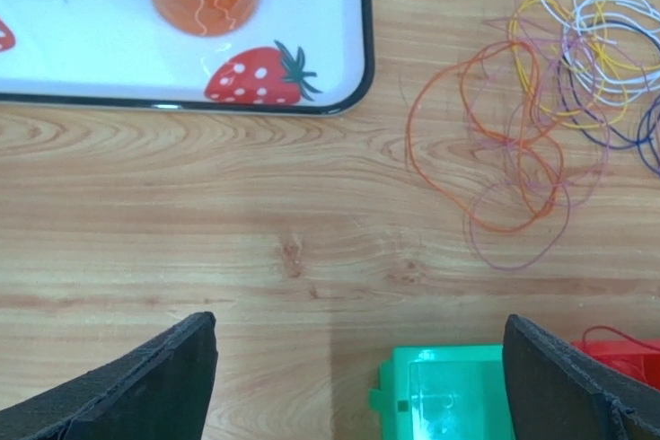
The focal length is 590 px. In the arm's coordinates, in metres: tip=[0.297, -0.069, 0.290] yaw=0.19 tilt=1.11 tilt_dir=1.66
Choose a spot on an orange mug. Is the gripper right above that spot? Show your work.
Orange mug: pixel (188, 4)
Going straight down, the gripper lands at: (282, 369)
Gap right in the picture ≈ -0.078 m
Gap up in the picture ≈ 0.244 m
Picture right, in the arm's axes = (cos(yaw), sin(yaw)) = (cos(0.19), sin(0.19)) = (0.982, 0.189)
Picture up, in the arm's axes = (-sin(yaw), cos(yaw)) = (-0.189, 0.982)
Move = gap right · picture right + gap up · picture up = -0.078 · (0.982, 0.189) + 0.244 · (-0.189, 0.982) = (-0.123, 0.225) m
Target = tip + move = (0.297, -0.069) + (-0.123, 0.225) = (0.174, 0.156) m
Distance to move = √((-0.123)² + 0.225²) = 0.256 m
Lined up (within 0.02 m)? 0.256 ≥ 0.02, so no
